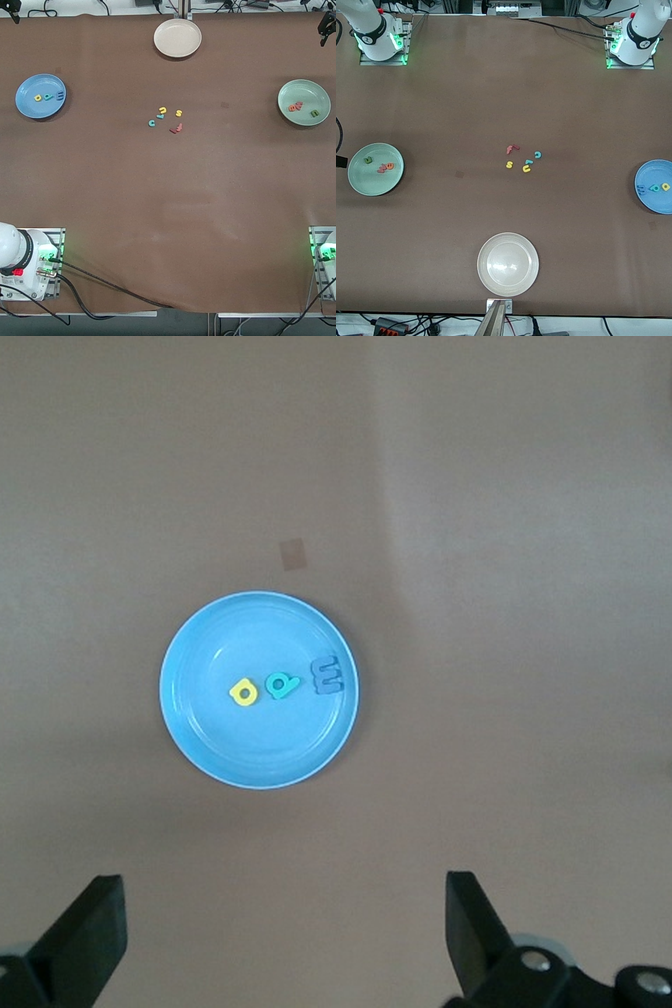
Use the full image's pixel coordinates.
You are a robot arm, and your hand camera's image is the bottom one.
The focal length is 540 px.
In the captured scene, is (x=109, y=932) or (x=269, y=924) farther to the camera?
(x=269, y=924)

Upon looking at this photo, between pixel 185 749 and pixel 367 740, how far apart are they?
18.6cm

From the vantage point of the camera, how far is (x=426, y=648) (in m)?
0.557

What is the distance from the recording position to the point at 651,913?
0.579m

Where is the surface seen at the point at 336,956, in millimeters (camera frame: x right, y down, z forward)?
(1, 310, 585)

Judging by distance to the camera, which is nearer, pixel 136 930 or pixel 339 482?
pixel 339 482

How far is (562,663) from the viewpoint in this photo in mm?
558

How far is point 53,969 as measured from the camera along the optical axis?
0.363 ft

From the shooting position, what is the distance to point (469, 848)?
574mm

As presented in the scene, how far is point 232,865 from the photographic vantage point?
1.892 ft

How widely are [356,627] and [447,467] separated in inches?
7.19

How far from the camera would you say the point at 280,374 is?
1.754 feet

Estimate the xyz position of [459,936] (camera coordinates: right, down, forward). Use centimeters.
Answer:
(3.1, 6.6, 13.3)

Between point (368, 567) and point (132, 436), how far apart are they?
10.72 inches

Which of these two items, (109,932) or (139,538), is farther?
(139,538)

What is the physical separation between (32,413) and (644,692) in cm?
68.3

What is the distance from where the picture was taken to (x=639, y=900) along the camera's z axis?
578 millimetres
